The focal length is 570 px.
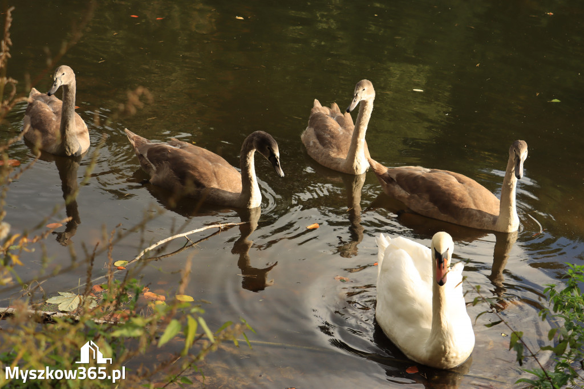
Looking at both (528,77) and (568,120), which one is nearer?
(568,120)

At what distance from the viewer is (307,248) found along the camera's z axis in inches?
279

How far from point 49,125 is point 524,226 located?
24.2ft

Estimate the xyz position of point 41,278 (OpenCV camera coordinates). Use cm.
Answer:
(-251, 84, 570)

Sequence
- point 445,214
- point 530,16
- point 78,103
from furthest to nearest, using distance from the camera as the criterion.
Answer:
point 530,16, point 78,103, point 445,214

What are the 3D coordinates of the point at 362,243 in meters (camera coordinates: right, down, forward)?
(0.92, 0.64, 7.39)

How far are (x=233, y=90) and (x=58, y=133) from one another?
8.22m

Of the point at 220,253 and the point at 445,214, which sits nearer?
the point at 220,253

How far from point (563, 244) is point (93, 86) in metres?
8.76

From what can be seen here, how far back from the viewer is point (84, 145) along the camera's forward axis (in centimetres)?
895

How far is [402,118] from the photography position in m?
11.7

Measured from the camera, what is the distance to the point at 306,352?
204 inches

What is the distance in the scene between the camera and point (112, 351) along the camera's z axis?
109 inches

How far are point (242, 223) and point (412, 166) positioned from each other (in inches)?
125

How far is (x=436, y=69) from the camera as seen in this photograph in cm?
1477

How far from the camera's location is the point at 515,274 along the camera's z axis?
694 cm

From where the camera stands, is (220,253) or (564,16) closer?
(220,253)

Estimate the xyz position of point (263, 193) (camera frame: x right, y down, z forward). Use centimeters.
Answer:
(-44, -1, 860)

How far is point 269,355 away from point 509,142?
7748 millimetres

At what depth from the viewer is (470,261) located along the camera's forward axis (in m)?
7.23

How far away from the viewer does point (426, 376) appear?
5078 millimetres

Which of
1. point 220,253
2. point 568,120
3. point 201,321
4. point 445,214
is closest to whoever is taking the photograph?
point 201,321

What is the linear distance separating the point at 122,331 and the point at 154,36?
43.5 ft
